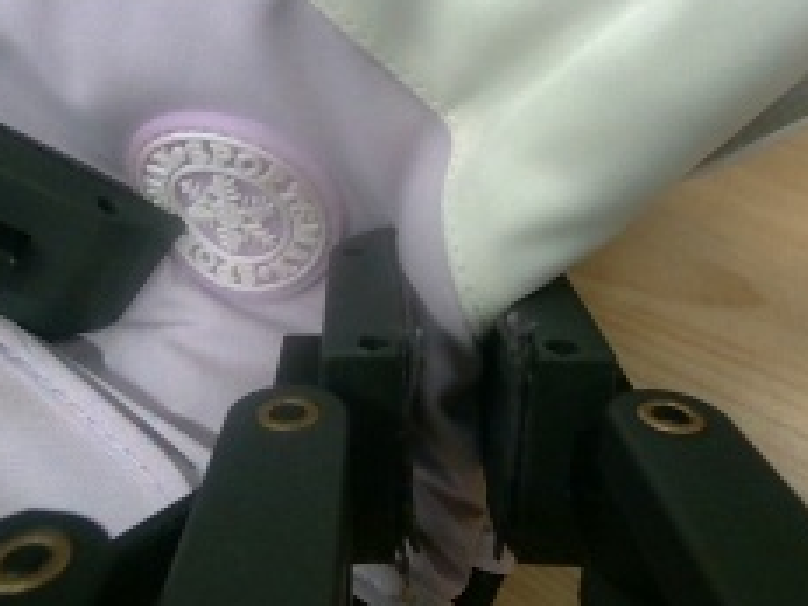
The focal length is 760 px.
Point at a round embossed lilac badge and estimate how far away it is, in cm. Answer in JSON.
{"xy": [250, 201], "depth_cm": 9.0}
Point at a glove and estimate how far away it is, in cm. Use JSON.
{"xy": [435, 43], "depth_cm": 7.5}
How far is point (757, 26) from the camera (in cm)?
6.8
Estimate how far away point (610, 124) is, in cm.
7.2
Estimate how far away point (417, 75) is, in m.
0.08
